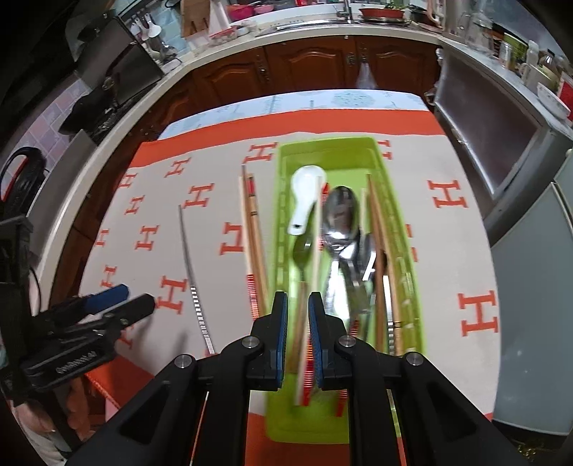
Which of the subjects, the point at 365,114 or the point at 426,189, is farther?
the point at 365,114

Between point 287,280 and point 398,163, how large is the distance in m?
0.213

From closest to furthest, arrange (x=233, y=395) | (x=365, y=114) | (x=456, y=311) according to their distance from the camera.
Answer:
(x=233, y=395) < (x=456, y=311) < (x=365, y=114)

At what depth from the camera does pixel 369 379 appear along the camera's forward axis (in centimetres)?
5.8

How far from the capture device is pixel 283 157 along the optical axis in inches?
9.79

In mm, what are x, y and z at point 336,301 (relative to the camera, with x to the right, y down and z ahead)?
(37, 51, 198)

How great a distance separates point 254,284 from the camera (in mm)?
222

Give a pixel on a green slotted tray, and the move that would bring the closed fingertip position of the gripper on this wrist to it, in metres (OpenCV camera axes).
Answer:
[403,229], offset (0.090, -0.051, 0.043)

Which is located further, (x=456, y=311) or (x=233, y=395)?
(x=456, y=311)

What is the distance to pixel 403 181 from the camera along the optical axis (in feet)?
0.814

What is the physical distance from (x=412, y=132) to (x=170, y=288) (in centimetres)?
42.3

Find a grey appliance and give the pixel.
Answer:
[501,143]

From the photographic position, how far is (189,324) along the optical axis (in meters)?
0.216

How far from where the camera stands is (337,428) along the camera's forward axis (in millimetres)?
138

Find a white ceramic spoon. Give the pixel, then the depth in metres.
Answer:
[304,194], 0.246 metres

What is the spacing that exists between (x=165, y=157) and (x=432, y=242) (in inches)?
20.10

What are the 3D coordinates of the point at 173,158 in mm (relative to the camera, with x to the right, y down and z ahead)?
(-257, -184, 380)

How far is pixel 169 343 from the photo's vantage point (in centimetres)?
20.9

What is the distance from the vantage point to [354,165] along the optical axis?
0.264 metres

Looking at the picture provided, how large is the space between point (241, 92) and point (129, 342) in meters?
1.022
